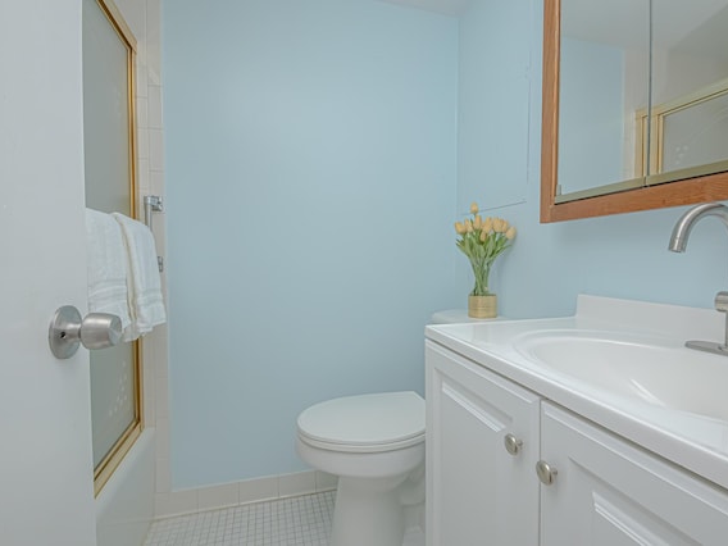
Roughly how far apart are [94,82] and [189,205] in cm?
47

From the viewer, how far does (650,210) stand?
32.6 inches

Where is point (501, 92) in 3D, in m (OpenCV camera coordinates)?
(0.52, -0.68, 1.39)

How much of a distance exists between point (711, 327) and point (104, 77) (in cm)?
172

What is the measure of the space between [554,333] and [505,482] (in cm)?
35

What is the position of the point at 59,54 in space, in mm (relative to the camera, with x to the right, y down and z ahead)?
(-359, -258, 432)

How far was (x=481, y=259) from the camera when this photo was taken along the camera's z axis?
1349mm

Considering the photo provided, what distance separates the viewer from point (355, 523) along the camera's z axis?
117 centimetres

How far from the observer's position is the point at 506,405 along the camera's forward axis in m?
0.59

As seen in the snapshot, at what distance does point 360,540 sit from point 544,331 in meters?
0.89

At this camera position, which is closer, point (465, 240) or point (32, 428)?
point (32, 428)

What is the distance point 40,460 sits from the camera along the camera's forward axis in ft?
1.25

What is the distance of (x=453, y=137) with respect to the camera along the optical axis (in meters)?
1.72

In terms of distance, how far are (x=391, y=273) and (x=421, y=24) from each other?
1.12 m

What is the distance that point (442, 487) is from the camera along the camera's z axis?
2.70 ft

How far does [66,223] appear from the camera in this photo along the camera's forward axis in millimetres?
443

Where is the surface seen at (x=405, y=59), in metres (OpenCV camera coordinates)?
(0.19, -0.95, 1.64)

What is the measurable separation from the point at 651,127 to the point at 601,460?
2.52 feet

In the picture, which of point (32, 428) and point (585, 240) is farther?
point (585, 240)

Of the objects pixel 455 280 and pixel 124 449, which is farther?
pixel 455 280

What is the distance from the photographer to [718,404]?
61 centimetres

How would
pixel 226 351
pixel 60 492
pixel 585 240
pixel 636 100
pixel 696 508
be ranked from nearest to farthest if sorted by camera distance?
pixel 696 508 < pixel 60 492 < pixel 636 100 < pixel 585 240 < pixel 226 351

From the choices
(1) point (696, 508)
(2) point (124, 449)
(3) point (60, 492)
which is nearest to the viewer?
(1) point (696, 508)
